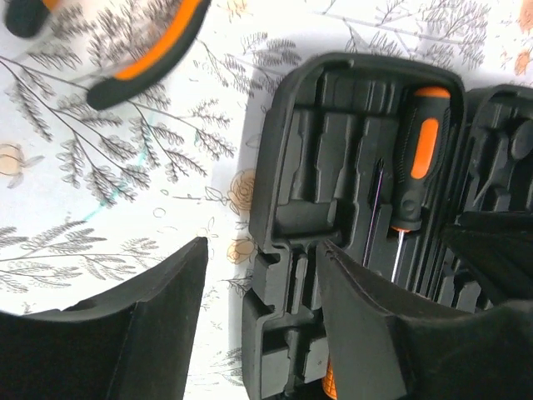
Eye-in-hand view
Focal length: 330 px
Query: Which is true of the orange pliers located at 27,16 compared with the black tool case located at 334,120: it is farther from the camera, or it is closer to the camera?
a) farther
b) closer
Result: b) closer
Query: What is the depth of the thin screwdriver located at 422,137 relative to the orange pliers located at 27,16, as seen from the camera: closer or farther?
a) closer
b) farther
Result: b) farther
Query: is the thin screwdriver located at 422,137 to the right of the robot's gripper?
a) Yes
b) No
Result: a) Yes
